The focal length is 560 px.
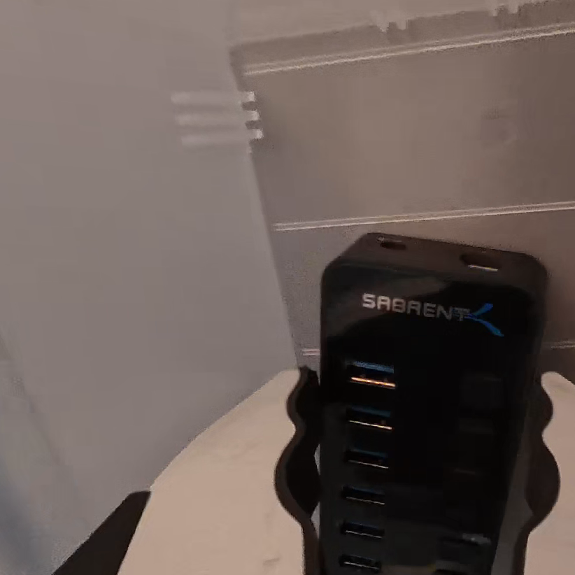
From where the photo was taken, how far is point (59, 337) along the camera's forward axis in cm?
19.8

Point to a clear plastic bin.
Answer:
(61, 195)

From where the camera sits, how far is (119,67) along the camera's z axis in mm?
163

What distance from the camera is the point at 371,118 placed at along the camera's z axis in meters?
0.14

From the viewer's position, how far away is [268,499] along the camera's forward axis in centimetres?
8.7

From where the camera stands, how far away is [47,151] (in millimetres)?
178

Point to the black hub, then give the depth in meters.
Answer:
(428, 435), 0.122 meters

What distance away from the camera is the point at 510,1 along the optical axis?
0.12 metres

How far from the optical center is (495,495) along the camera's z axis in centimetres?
12.0

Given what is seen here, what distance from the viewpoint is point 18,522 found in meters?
0.24
